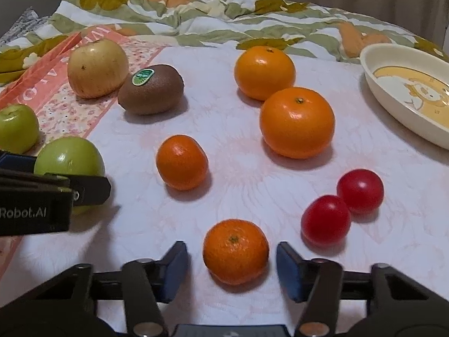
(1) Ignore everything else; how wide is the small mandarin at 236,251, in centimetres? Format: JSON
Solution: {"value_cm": 3.6}
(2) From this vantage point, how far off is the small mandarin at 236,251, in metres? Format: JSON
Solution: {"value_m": 0.143}
